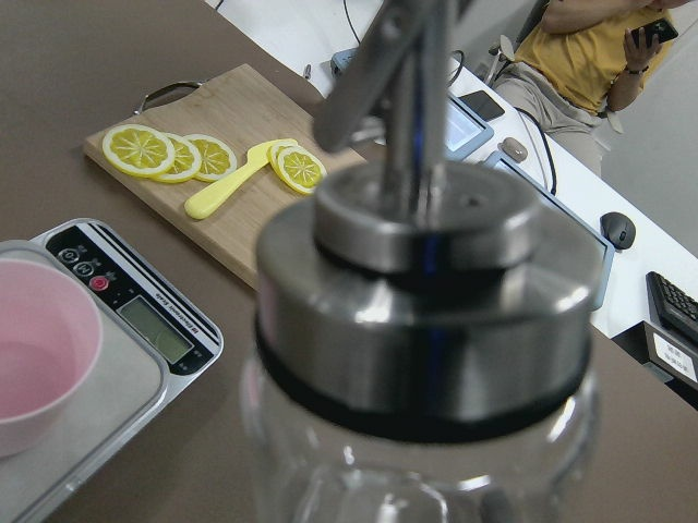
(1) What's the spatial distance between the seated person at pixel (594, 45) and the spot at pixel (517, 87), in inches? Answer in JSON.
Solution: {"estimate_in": 12.6}
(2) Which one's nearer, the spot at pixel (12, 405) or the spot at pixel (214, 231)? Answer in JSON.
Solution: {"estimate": "spot at pixel (12, 405)"}
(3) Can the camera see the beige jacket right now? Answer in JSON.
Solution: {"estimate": false}
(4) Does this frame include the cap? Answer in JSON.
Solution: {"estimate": true}
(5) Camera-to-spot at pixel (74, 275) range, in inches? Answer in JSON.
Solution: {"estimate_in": 13.1}
